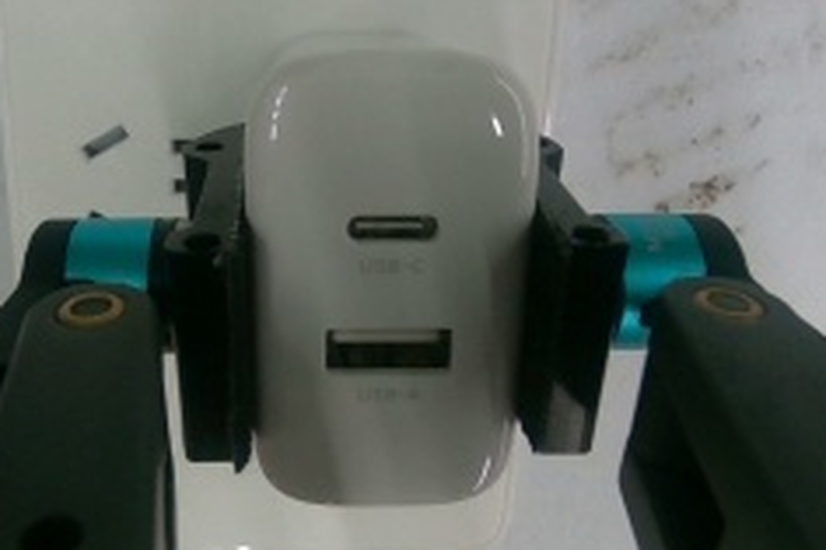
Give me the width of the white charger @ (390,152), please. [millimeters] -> 30 mm
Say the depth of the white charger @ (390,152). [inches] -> 3.2 in
